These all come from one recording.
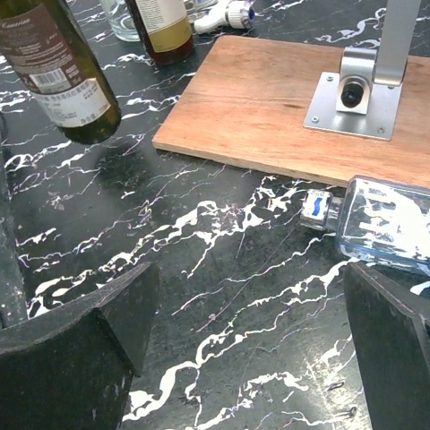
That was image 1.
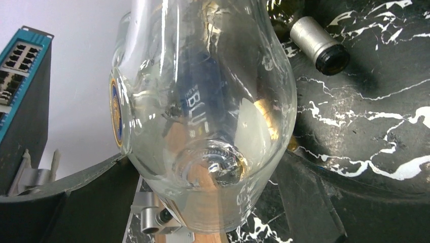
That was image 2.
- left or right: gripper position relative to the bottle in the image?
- Left
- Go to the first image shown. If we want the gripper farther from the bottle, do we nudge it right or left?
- Right
